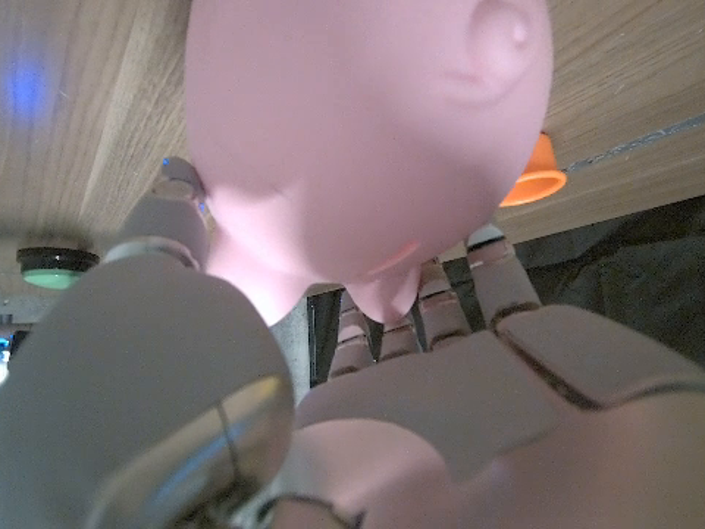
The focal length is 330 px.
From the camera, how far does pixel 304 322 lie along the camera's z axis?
111.8cm

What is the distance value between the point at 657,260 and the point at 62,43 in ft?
2.227

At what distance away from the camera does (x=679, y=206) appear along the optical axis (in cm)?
48.1

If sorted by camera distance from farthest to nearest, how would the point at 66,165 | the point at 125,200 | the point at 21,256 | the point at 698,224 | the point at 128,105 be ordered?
the point at 698,224
the point at 21,256
the point at 125,200
the point at 66,165
the point at 128,105

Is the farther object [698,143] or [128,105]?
[698,143]

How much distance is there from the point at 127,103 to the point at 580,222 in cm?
56.8

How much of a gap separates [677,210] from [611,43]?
435 millimetres

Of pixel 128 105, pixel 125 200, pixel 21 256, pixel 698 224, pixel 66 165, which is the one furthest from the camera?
pixel 698 224

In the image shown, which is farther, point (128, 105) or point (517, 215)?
point (517, 215)

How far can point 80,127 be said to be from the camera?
19.4cm

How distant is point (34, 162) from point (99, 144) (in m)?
0.052

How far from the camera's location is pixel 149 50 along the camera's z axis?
0.504 ft

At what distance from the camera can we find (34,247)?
0.347 metres

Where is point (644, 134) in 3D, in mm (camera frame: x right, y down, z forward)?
(249, -102, 288)

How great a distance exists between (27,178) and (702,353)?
2.492 feet

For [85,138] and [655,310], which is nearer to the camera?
[85,138]

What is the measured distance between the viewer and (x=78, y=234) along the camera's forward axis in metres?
0.329

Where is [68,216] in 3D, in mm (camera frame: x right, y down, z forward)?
(-259, -40, 292)

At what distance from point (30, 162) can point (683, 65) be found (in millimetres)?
429

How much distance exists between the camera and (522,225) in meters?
0.483

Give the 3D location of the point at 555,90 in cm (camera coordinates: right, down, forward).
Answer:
(13.3, -10.5, 22.1)

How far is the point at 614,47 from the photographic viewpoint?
19.3 cm

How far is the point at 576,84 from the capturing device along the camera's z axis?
218 mm
